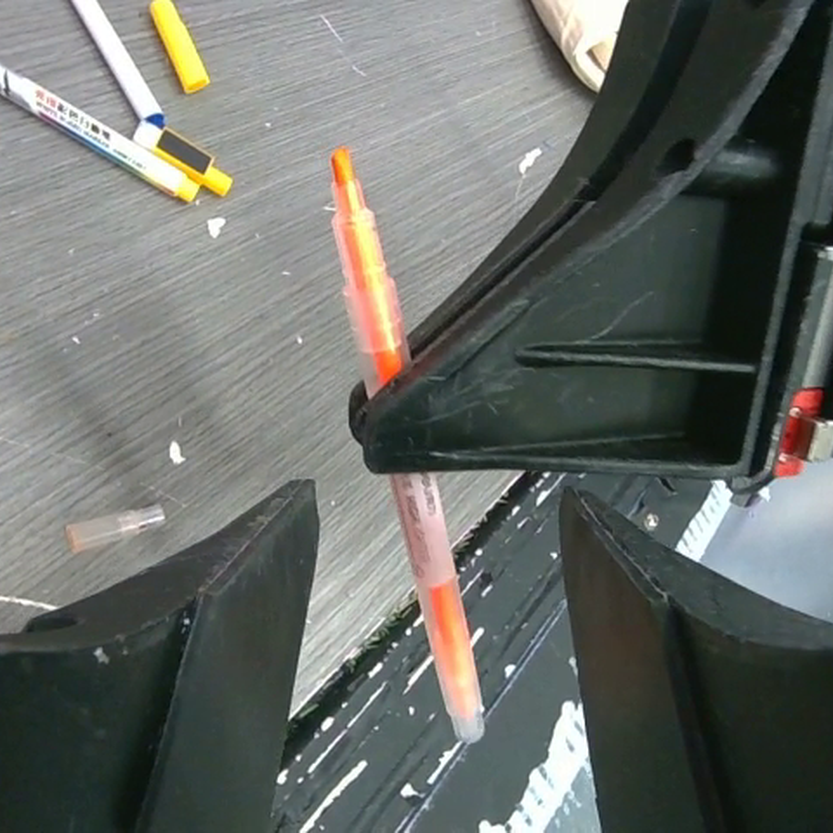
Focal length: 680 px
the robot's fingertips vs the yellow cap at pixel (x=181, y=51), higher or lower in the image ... lower
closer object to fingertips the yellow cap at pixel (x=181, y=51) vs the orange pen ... the orange pen
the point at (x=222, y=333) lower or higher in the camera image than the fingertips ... higher
